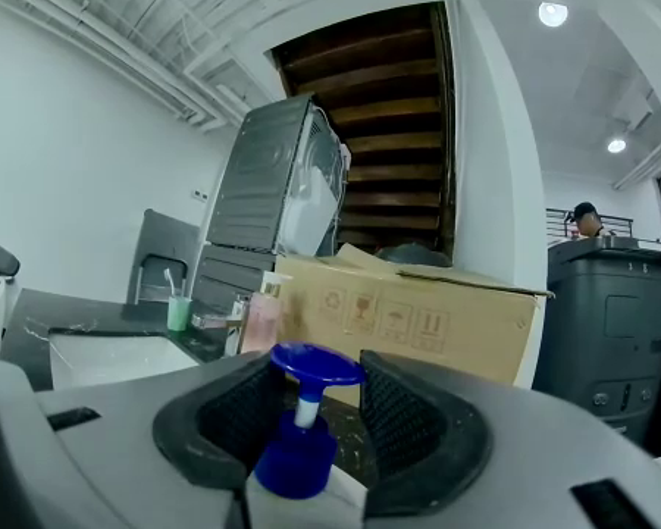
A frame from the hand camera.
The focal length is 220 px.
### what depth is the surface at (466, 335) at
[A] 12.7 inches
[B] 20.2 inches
A

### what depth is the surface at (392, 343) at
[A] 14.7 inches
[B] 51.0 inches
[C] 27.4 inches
A

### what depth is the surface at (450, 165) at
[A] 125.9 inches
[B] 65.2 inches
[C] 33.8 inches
B

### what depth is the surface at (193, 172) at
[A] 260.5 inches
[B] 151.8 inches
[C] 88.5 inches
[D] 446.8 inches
C

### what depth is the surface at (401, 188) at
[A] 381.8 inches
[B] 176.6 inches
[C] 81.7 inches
C

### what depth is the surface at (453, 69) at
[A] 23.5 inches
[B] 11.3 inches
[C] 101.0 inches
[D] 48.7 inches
D

